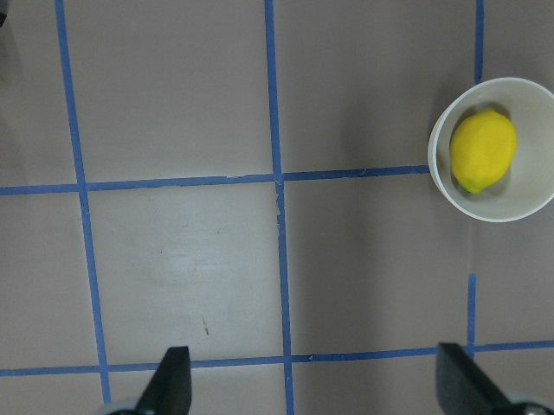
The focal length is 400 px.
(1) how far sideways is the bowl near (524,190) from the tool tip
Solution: right 26.2cm
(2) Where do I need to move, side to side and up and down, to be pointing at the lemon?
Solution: right 20.2cm / up 9.5cm
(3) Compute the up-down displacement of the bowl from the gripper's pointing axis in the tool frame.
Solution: up 4.5cm
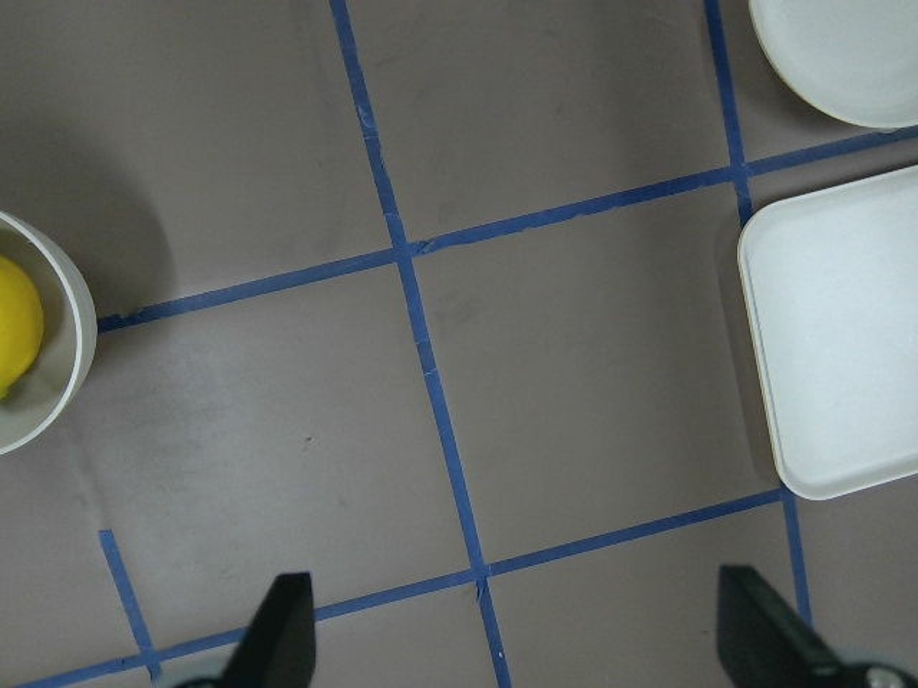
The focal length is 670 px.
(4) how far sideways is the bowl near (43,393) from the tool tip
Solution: left 28.6cm
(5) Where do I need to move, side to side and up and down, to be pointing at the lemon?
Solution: left 27.5cm / up 5.5cm
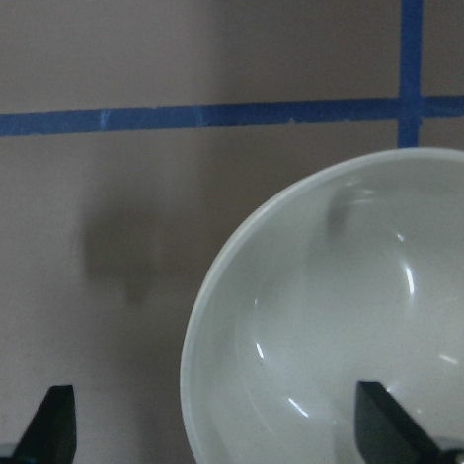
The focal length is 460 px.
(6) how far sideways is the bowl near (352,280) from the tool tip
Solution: right 6.9cm
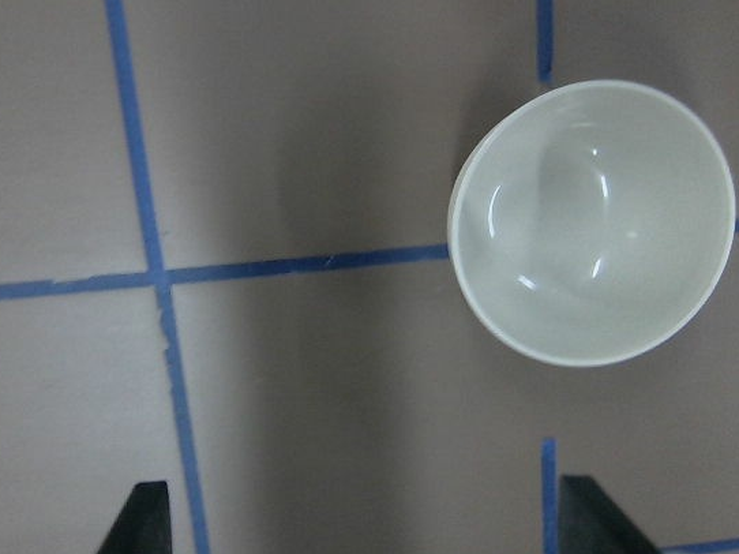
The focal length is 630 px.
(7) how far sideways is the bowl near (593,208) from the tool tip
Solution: right 15.6cm
